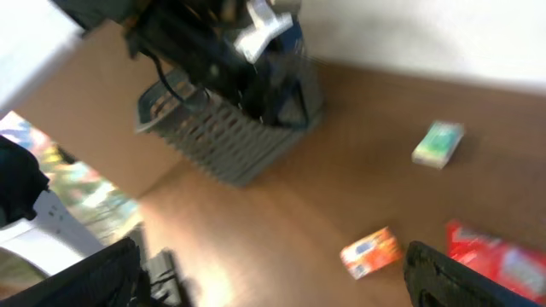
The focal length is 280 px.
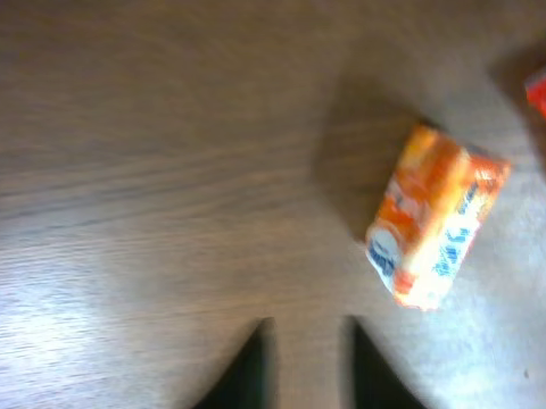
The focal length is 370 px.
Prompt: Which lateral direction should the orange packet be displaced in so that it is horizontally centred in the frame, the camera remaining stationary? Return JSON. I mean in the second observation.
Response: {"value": "left"}

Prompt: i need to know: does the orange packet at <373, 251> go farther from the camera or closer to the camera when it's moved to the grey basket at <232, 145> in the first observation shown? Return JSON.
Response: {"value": "farther"}

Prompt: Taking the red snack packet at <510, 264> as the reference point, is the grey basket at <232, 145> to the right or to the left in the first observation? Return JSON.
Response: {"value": "left"}

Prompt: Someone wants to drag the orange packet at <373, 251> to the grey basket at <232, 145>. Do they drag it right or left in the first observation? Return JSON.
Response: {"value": "left"}

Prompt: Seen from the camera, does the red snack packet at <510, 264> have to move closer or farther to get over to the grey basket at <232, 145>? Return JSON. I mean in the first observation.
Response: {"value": "farther"}

